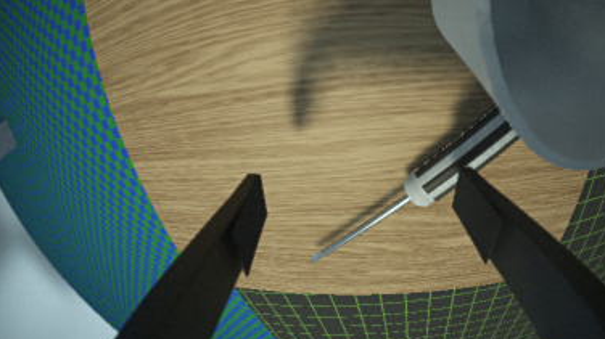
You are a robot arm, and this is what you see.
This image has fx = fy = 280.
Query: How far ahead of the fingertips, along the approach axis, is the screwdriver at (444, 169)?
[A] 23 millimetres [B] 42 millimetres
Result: [A] 23 millimetres
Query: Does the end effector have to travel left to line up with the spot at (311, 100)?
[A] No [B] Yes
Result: [B] Yes
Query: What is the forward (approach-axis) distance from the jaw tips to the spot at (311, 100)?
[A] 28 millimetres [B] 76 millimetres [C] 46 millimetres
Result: [C] 46 millimetres
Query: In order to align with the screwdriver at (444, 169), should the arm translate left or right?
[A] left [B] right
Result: [B] right
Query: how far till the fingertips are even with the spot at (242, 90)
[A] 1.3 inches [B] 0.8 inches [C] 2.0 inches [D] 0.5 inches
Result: [C] 2.0 inches
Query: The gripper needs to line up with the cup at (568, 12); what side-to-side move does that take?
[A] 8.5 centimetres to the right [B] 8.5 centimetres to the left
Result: [A] 8.5 centimetres to the right
